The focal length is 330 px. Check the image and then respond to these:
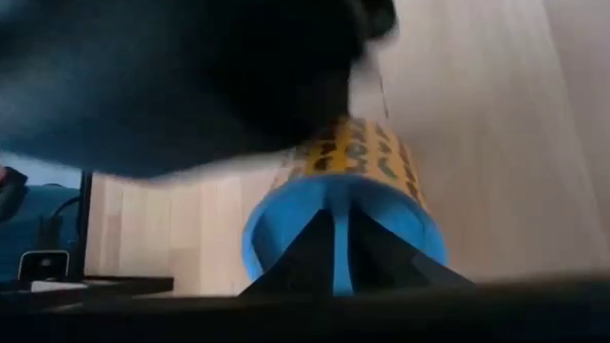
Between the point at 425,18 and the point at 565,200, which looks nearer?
the point at 565,200

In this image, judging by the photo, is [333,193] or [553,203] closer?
[333,193]

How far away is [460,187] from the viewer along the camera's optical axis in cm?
14.4

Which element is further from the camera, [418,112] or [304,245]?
[418,112]

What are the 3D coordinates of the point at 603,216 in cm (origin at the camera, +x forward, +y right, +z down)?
(11.1, 10.4, 1.6)

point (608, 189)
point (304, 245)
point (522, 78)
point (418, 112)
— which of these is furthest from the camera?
point (418, 112)

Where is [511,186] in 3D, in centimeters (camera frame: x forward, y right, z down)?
(13.1, 8.4, 0.6)

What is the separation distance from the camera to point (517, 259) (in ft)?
0.413

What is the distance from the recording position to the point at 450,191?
0.480ft

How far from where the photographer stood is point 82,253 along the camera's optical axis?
402 millimetres

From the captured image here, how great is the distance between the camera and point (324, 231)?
0.280 feet

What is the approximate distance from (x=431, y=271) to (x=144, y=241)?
1.063ft

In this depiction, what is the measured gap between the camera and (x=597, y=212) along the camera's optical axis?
0.113m

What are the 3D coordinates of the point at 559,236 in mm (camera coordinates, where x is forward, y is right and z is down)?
(119, 94, 24)

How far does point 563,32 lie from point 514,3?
0.025 m

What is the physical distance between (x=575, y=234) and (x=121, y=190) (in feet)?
1.342

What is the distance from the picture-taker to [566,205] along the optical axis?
119mm

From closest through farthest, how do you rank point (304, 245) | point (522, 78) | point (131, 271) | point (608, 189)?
point (304, 245), point (608, 189), point (522, 78), point (131, 271)

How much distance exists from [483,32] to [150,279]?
296mm

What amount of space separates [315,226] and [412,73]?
115 millimetres

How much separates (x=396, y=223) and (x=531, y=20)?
0.111m

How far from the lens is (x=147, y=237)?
12.76 inches

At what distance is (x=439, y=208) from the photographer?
0.487 feet
